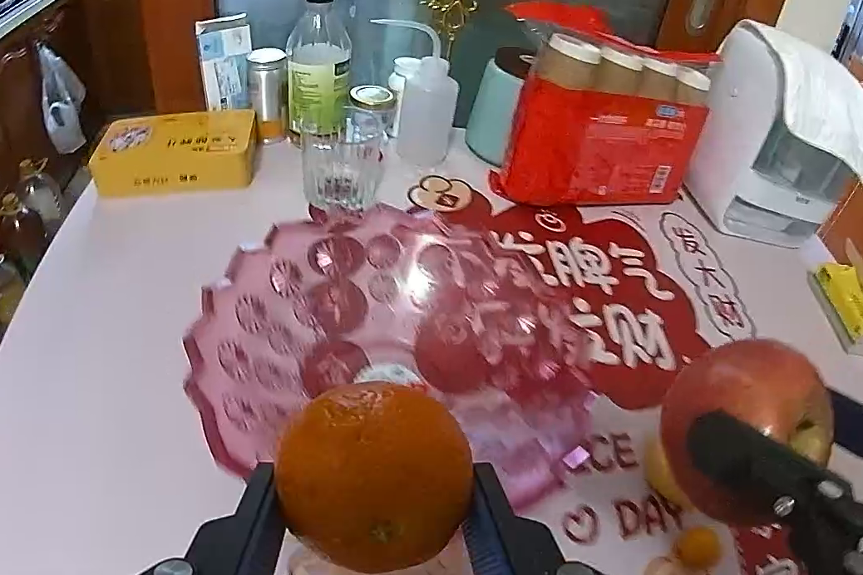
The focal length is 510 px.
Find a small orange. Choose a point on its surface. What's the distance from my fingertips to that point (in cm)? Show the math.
Where the fingertips would meet: at (365, 482), depth ≈ 13.1 cm
Small orange: at (376, 459), depth ≈ 9.8 cm
Ahead = object depth - fingertip depth = 9.8 - 13.1 = -3.3 cm
Right of the fingertips ≈ 0.2 cm
Down from the fingertips ≈ -1.3 cm
Total distance = sqrt(ahead^2 + right^2 + down^2) = sqrt((-3.3)^2 + 0.2^2 + (-1.3)^2) = 3.6 cm
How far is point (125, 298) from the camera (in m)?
0.427
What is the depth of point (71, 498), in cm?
31.3
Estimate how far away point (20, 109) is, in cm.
122.2
